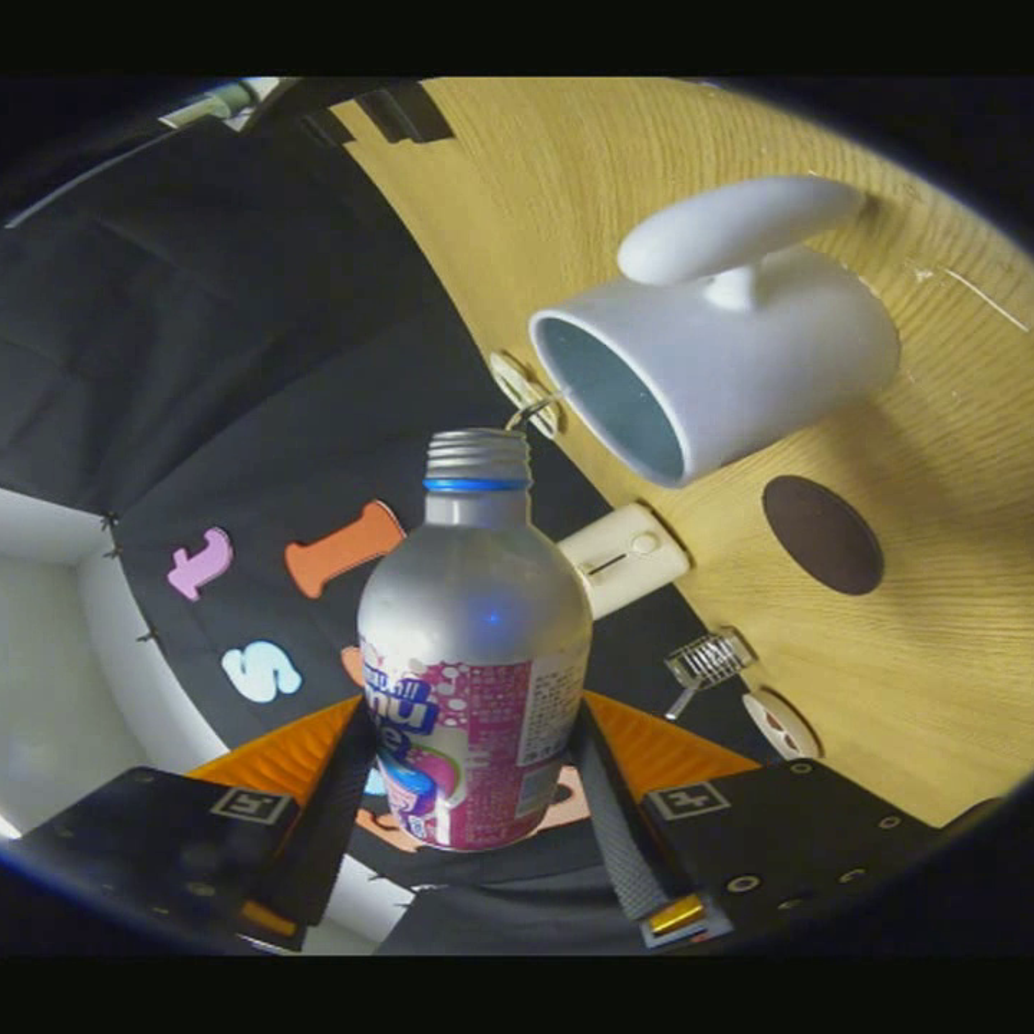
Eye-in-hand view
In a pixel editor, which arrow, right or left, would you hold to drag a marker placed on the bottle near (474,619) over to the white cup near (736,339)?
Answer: right
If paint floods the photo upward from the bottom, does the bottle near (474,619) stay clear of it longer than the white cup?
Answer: no
